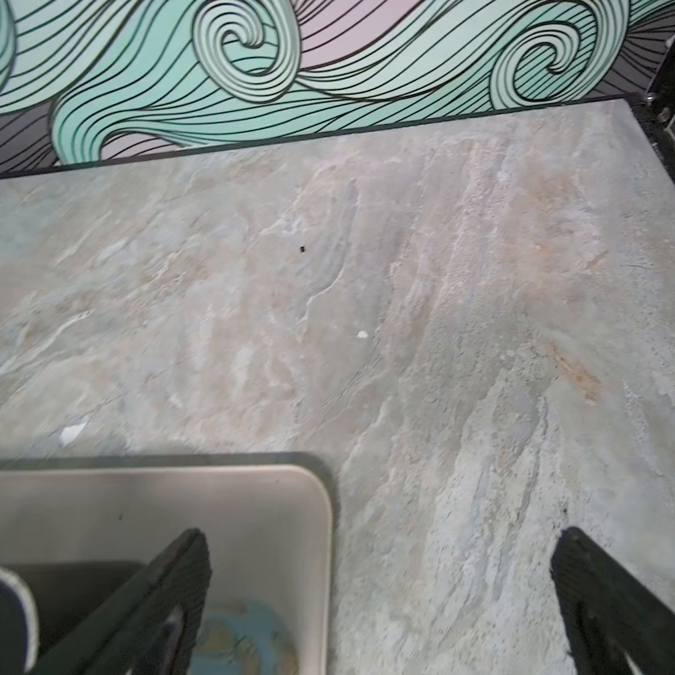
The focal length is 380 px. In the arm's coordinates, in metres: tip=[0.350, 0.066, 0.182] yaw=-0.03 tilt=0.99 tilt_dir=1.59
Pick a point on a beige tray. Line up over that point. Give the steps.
Beige tray: pixel (72, 514)
Going straight down, the gripper lands at: (394, 562)
Gap right in the image ~ -0.235 m
Gap up in the image ~ 0.026 m
Image right, in the arm's axes = (cos(yaw), sin(yaw)) = (cos(-0.03), sin(-0.03)) = (1.000, -0.030)
Image up, in the arm's axes = (-sin(yaw), cos(yaw)) = (0.030, 1.000)
Move = gap right * image right + gap up * image up = -0.235 * (1.000, -0.030) + 0.026 * (0.030, 1.000) = (-0.234, 0.033) m
New position = tip + move = (0.350, 0.066) + (-0.234, 0.033) = (0.116, 0.099) m
Length of the move = sqrt((-0.234)**2 + 0.033**2) = 0.236 m
Lined up before the move (within 0.02 m)? 0.236 >= 0.02, so no
